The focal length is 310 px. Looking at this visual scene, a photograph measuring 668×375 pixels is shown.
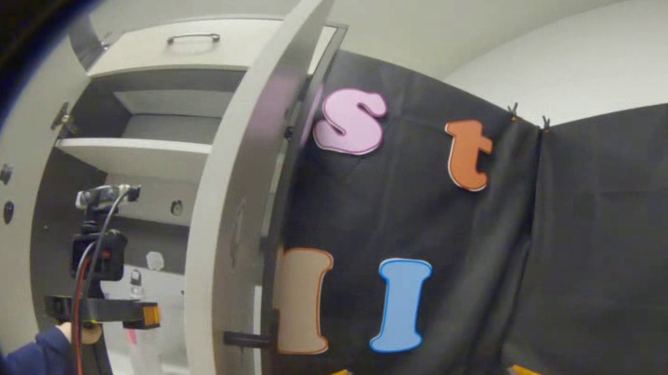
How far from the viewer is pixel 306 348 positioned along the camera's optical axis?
71.0 centimetres

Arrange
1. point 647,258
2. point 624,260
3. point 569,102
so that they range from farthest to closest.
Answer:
point 569,102, point 624,260, point 647,258

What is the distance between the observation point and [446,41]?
1.567 metres

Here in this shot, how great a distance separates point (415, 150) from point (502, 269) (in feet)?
1.618

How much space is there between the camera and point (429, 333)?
749 mm

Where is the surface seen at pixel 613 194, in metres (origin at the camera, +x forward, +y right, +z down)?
(0.537, 0.727, -0.028)

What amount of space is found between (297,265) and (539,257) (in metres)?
0.722

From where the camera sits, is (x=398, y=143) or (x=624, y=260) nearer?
(x=624, y=260)

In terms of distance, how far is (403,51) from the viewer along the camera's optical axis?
1.777 m

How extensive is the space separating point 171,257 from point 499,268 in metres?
0.916

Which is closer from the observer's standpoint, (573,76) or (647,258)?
(647,258)

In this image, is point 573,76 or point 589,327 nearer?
point 589,327

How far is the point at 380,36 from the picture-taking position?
167.1cm

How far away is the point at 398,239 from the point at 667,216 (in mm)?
731

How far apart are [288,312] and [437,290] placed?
43.3 centimetres

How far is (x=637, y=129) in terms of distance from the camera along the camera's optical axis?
0.495m

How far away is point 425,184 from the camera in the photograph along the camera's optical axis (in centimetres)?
81.3

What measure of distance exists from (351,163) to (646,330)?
2.990 ft

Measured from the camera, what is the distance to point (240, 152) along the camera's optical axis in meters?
0.161

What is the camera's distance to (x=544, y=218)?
75.4 centimetres

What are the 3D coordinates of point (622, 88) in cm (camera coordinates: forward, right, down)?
(62.1, 91.4, -48.9)

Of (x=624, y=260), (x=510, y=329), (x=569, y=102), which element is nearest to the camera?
(x=624, y=260)

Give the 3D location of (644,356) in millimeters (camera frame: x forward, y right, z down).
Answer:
(278, 682, 408)
